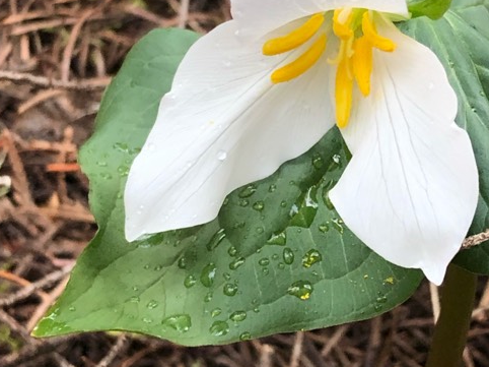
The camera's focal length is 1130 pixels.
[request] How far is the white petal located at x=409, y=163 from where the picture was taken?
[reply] approx. 19.1cm
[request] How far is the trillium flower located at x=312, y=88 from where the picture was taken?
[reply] approx. 21.1cm
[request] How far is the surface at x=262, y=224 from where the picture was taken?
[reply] approx. 21.3cm
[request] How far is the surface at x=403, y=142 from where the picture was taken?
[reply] approx. 19.5cm
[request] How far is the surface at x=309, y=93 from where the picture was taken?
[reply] approx. 21.2cm
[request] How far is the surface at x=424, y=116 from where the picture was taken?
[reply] approx. 19.5cm
